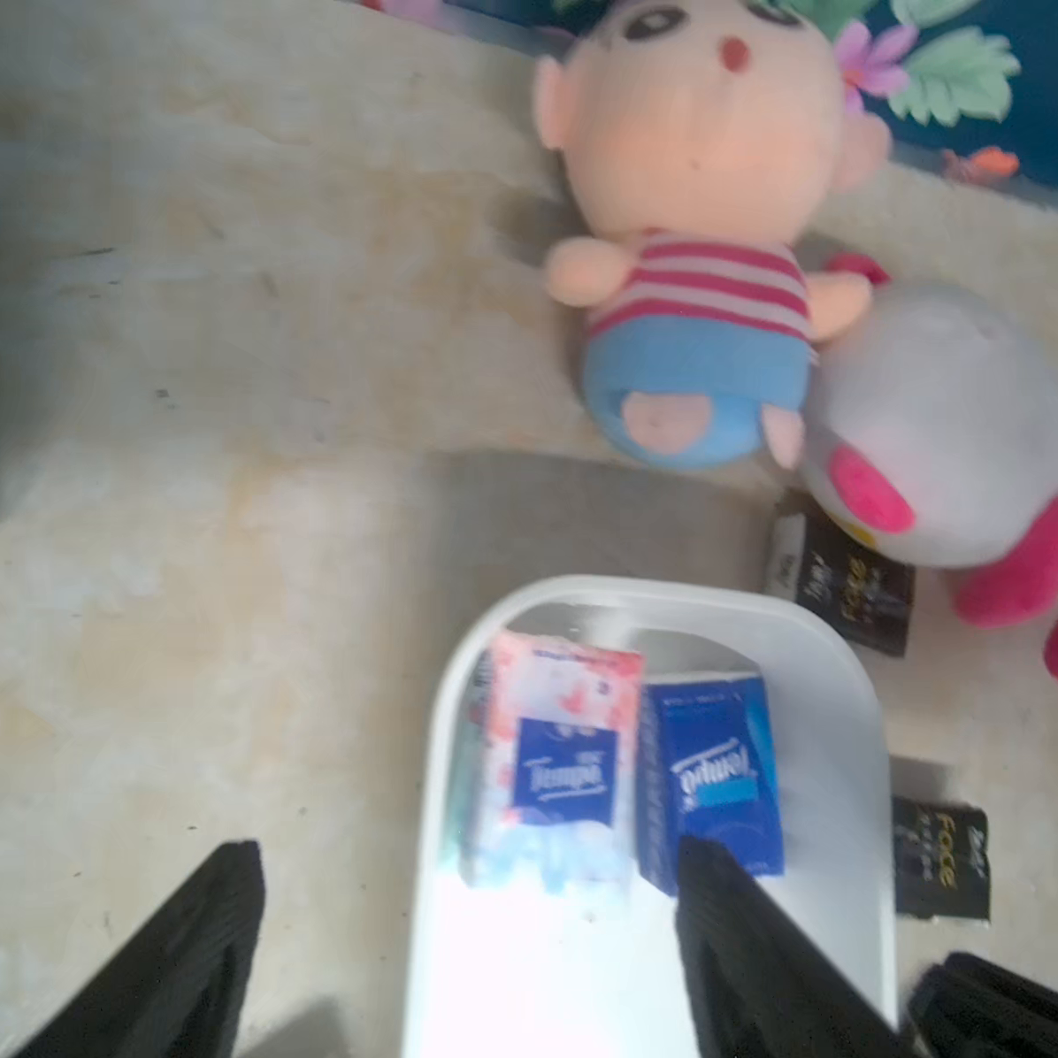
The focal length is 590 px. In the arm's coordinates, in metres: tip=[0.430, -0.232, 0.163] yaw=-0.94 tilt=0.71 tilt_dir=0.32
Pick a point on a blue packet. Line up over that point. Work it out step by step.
Blue packet: pixel (704, 732)
Going straight down, the gripper lands at: (389, 749)
Offset right in the image ≈ 0.110 m
Offset up in the image ≈ 0.006 m
Image right, in the arm's axes = (cos(yaw), sin(yaw)) = (cos(-0.94), sin(-0.94)) = (0.590, -0.808)
Image up, in the arm's axes = (-sin(yaw), cos(yaw)) = (0.808, 0.590)
Move = offset right * image right + offset up * image up = 0.110 * (0.590, -0.808) + 0.006 * (0.808, 0.590) = (0.070, -0.085) m
Target = tip + move = (0.430, -0.232) + (0.070, -0.085) = (0.500, -0.317) m
Distance to move = sqrt(0.070^2 + (-0.085)^2) = 0.110 m
Lined up before moving (within 0.02 m)? 0.110 >= 0.02, so no
